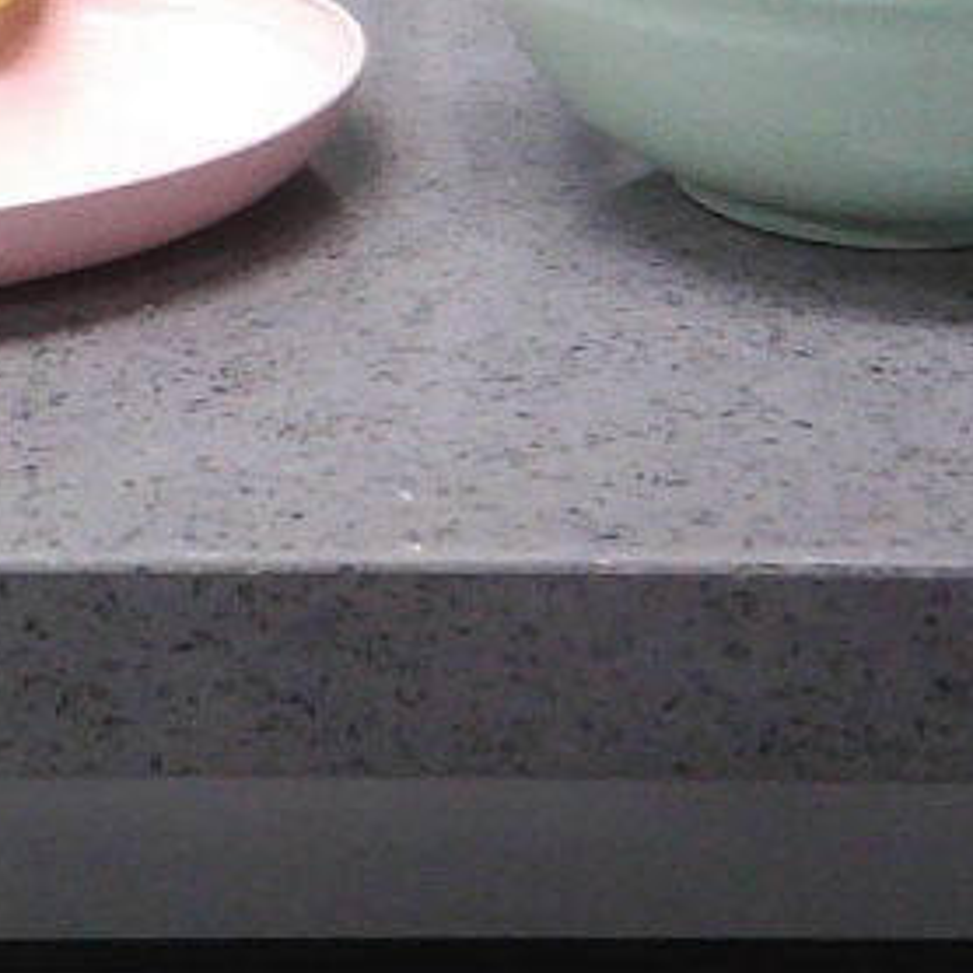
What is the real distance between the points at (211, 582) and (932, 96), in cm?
14.5
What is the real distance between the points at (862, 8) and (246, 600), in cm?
13.9
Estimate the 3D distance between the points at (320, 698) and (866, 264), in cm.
15.5
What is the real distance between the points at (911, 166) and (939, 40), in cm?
2.8
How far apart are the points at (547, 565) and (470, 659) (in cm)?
1.9
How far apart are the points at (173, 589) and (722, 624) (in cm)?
8.1
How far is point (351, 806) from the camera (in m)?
0.291
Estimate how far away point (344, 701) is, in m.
0.259
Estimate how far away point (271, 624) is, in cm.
25.4
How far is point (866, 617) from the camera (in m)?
0.252
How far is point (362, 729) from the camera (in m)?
0.261
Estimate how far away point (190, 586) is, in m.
0.253
